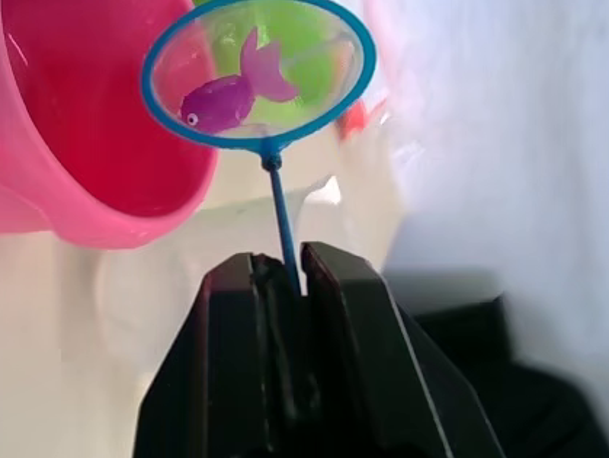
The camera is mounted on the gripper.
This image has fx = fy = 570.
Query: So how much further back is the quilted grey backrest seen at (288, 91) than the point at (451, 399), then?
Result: I can't spot any quilted grey backrest.
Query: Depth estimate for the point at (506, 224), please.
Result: Around 34.5in.
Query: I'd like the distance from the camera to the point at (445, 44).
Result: It's 30.2in away.
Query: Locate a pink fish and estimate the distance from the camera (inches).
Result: (234, 92), 7.0in
